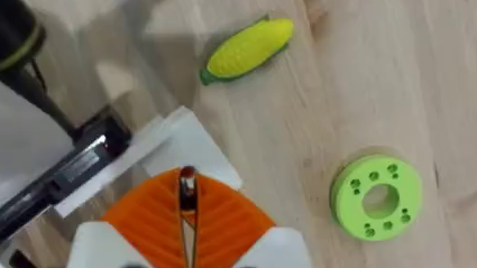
Query: I'm wondering how far the yellow corn cob seen at [248, 49] is from the small screw seen at [186, 181]. Use inches.
Result: 8.1 inches.
Query: The yellow corn cob — how wide is it in reality in inches?
Result: 1.4 inches.
Query: Longest visible extent of the yellow corn cob in inches?
Result: 3.7 inches.
Query: Which is farther out, the small screw or the yellow corn cob?
Result: The yellow corn cob.
